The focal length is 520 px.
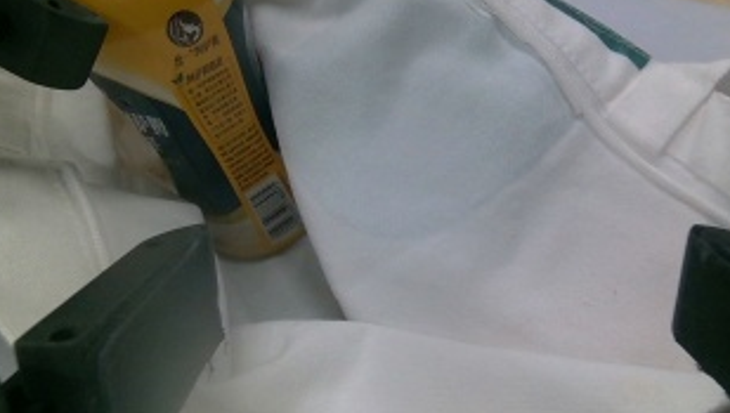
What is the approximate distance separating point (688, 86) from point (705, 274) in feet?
0.381

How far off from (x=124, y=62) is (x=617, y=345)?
0.558ft

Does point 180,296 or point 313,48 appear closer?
point 180,296

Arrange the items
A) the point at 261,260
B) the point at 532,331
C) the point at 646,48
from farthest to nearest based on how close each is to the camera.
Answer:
the point at 646,48, the point at 261,260, the point at 532,331

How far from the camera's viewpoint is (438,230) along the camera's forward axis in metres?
0.173

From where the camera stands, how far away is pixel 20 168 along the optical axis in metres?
0.167

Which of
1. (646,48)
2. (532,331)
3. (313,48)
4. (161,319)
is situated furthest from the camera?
(646,48)

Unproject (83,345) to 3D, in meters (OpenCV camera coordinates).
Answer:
(-0.032, 0.016, 0.061)

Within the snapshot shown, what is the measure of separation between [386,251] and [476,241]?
0.100ft

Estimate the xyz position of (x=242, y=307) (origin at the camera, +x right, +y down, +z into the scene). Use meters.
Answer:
(-0.052, 0.043, 0.221)

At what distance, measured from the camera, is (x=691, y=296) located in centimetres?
7.8

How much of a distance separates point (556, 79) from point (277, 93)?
0.328 ft

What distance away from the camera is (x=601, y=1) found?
31.3cm

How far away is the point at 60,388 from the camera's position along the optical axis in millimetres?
61

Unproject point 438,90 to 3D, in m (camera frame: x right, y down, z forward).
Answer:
(0.026, -0.040, 0.178)

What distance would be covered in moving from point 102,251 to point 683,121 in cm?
18.3

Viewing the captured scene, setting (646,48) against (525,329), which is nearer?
(525,329)

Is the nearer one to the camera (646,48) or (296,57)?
(296,57)

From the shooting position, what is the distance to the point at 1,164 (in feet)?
0.551

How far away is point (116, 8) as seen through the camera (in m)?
0.150

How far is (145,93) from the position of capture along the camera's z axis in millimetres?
168

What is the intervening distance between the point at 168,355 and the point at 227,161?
13.0cm

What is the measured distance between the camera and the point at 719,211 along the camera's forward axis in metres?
0.152
